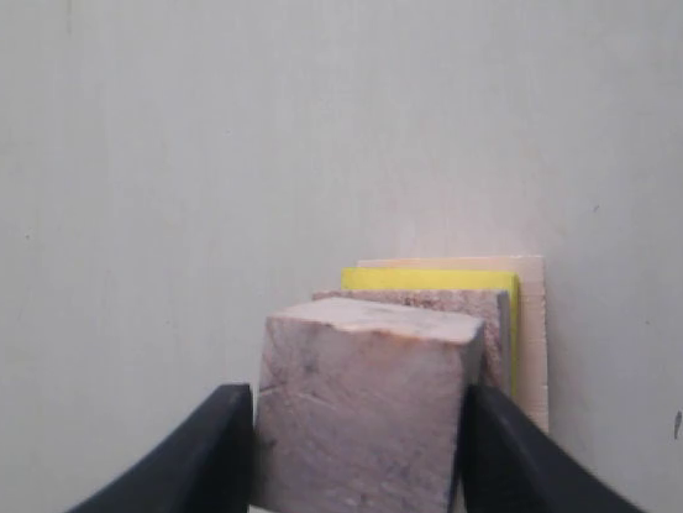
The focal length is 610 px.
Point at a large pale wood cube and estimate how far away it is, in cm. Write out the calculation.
Location: (364, 380)
Endpoints: (258, 404), (457, 434)
Span in the image = sqrt((457 - 258)**2 + (434 - 404)**2) = 201 px
Real span ~ 3.7 cm
Distance = focal length * real span / span in the image = 610 * 3.7 / 201 = 11.2 cm
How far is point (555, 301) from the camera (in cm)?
32.3
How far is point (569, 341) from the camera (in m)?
0.320
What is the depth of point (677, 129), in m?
0.311
